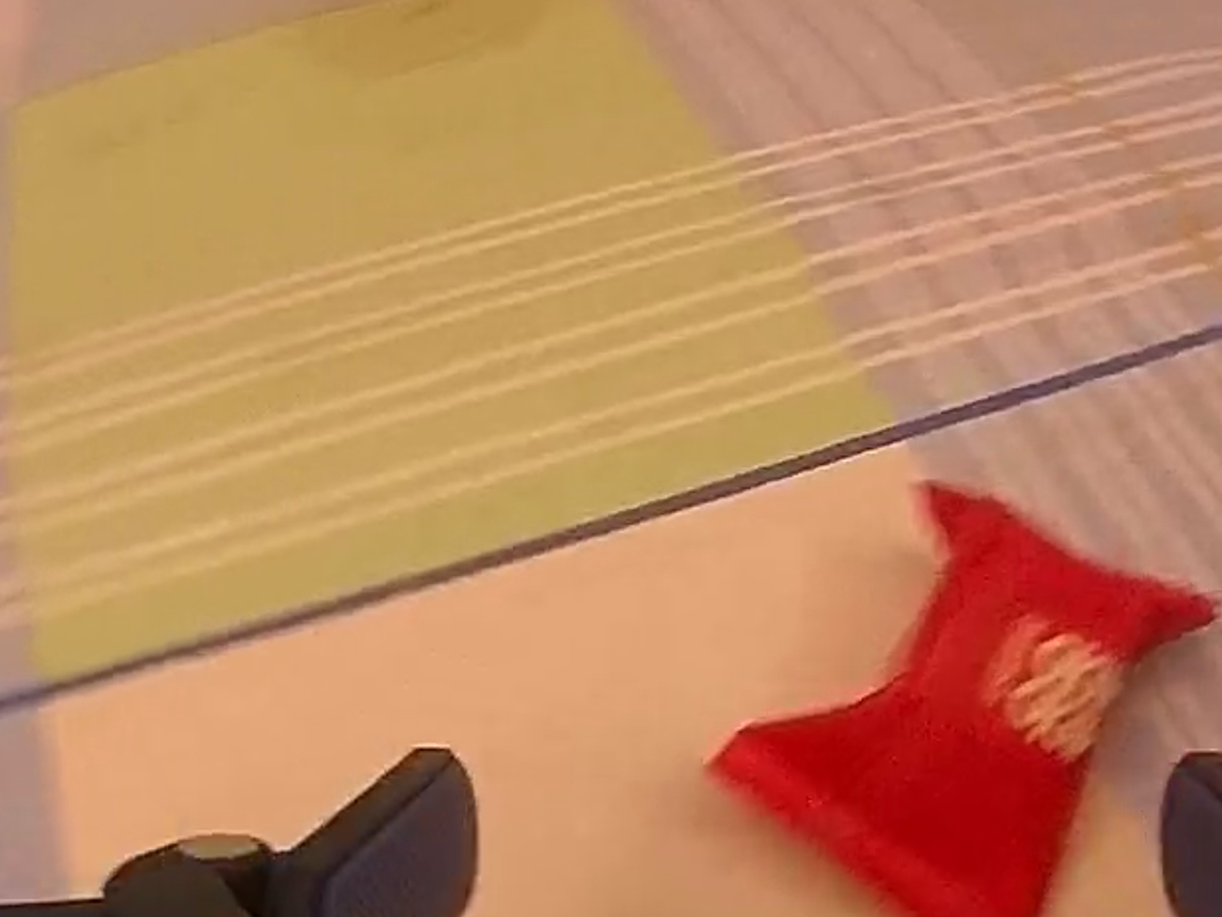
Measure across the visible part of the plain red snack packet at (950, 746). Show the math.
Real size ~ 5.4 cm
Edge pixels: (850, 879), (1092, 560)
Size in the image = sqrt((1092 - 850)**2 + (879 - 560)**2) = 400 px
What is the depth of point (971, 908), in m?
0.182
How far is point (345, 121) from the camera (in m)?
0.304
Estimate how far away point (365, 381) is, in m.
0.251
